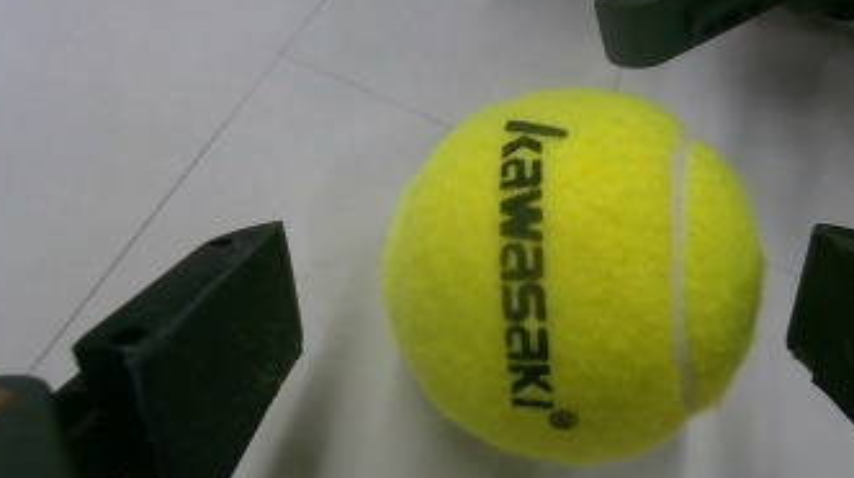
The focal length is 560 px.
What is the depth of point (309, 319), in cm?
12.4
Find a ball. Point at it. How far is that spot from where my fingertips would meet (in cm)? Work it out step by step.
Where the fingertips would meet: pixel (533, 274), depth ≈ 10.8 cm
Ball: pixel (577, 273), depth ≈ 7.5 cm
Ahead = object depth - fingertip depth = 7.5 - 10.8 = -3.3 cm
Right of the fingertips ≈ 0.4 cm
Down from the fingertips ≈ 0.1 cm
Total distance = √(ahead² + right² + down²) = √((-3.3)² + 0.4² + 0.1²) = 3.3 cm
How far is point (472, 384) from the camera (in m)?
0.08
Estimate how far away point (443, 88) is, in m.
0.16
